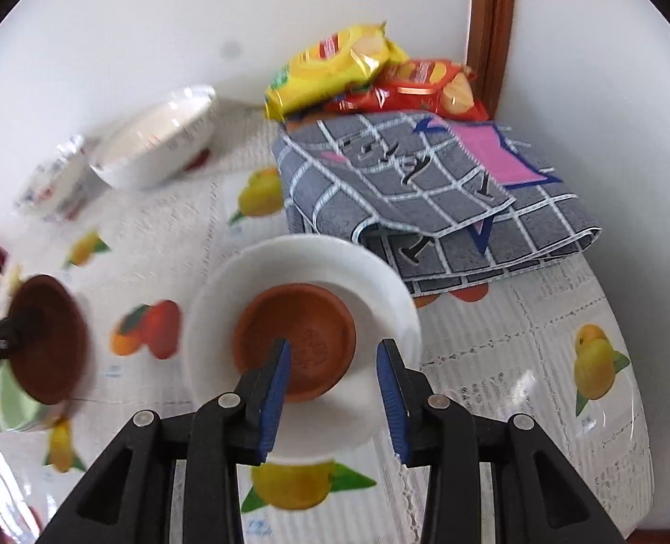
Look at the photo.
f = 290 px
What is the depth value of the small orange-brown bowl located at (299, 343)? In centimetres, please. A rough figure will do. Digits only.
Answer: 16
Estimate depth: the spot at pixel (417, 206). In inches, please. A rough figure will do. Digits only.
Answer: 8
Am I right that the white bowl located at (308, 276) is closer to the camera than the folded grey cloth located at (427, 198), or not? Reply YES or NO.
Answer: YES
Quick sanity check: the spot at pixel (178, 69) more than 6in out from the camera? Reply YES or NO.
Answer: YES
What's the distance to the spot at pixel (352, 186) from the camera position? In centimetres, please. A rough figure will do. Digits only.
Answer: 18
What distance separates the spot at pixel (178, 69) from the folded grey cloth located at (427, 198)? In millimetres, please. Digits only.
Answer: 424
